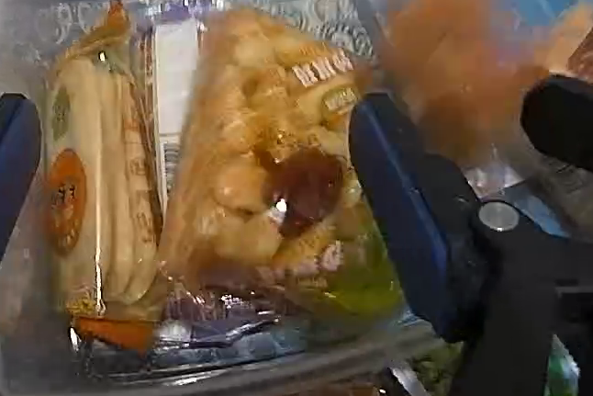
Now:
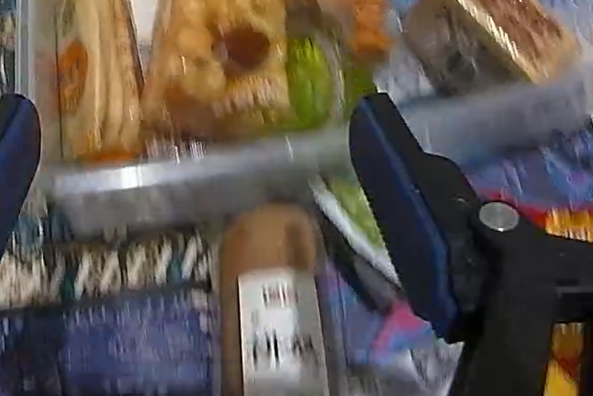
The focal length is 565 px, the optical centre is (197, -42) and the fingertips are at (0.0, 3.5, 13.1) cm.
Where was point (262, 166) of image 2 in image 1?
[322, 364]
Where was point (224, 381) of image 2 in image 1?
out of view
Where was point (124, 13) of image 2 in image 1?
[136, 116]
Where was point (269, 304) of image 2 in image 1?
out of view
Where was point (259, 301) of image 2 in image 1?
out of view
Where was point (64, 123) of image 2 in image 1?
[56, 264]
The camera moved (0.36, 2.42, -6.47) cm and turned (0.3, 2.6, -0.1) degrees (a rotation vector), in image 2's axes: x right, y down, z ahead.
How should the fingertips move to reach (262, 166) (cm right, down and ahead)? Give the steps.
In image 1: (322, 364)
Lens distortion: too large to triangulate
Depth ≈ 15.3 cm
Right of the camera ≈ 1.8 cm
Down from the camera ≈ 5.9 cm
Offset = (right, down, depth) - fingertips = (1.8, 5.9, 15.3) - (0.0, 3.5, 13.1) = (1.8, 2.4, 2.2) cm
Would the fingertips close on that exact spot? no
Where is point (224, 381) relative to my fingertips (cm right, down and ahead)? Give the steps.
In image 1: out of view, so can't triangulate
Depth ≈ 13.3 cm
Right of the camera ≈ 0.8 cm
Down from the camera ≈ 12.6 cm
Offset = (right, down, depth) - fingertips = (0.8, 12.6, 13.3) - (0.0, 3.5, 13.1) = (0.8, 9.1, 0.2) cm
Would the fingertips close on that exact spot? no
